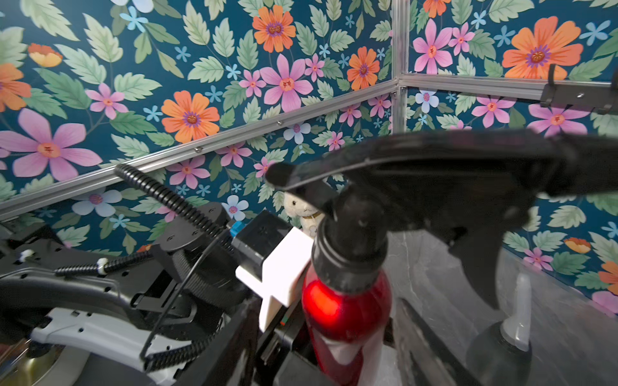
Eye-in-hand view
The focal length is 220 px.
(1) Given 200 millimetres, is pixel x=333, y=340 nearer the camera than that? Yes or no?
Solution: Yes.
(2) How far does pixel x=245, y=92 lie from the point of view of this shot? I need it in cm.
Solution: 54.1 centimetres.
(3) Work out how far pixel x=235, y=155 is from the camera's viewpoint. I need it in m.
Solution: 0.592 metres.
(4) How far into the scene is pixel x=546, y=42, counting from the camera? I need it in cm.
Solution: 40.3 centimetres.
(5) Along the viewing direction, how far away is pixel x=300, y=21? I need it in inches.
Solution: 21.2 inches.
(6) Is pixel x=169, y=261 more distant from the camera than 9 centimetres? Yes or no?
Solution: Yes.
